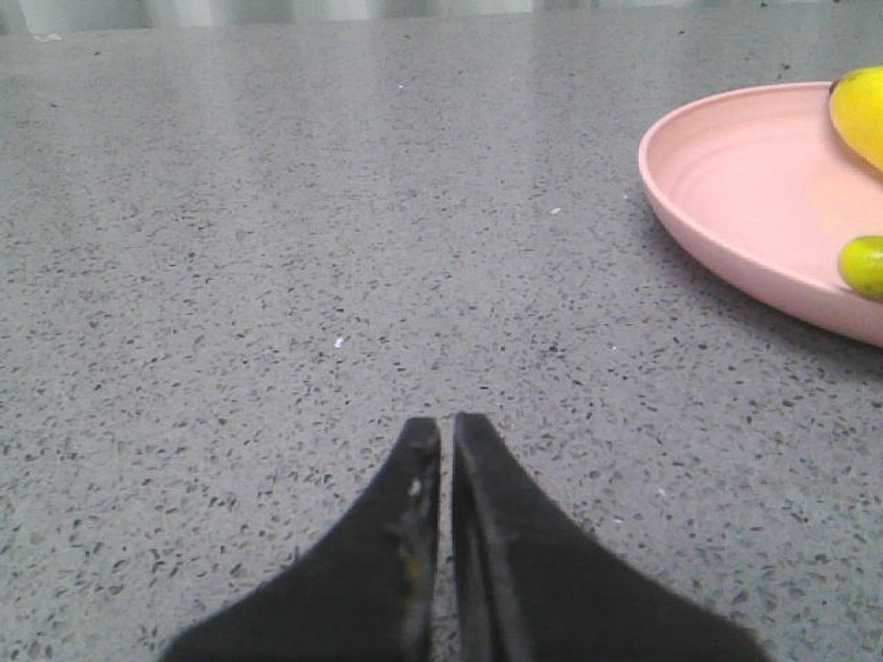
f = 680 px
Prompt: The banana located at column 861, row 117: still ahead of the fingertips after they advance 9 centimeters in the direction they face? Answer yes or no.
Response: yes

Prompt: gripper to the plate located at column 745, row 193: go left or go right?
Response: right

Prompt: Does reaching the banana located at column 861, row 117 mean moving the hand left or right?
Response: right

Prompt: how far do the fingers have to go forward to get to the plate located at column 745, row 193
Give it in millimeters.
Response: 187 millimeters

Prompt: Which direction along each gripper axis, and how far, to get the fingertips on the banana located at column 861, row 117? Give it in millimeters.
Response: 179 millimeters right, 44 millimeters up and 198 millimeters forward

